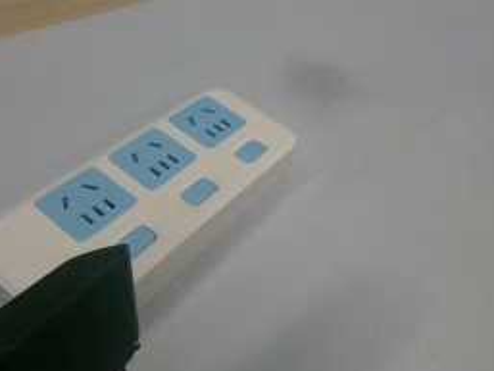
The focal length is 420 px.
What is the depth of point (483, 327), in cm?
23.6
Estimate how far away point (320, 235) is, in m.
0.251
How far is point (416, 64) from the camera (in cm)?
37.6
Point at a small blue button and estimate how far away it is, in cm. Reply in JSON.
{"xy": [202, 187], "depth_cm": 21.9}
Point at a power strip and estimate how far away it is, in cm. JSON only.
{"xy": [162, 191], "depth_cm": 21.3}
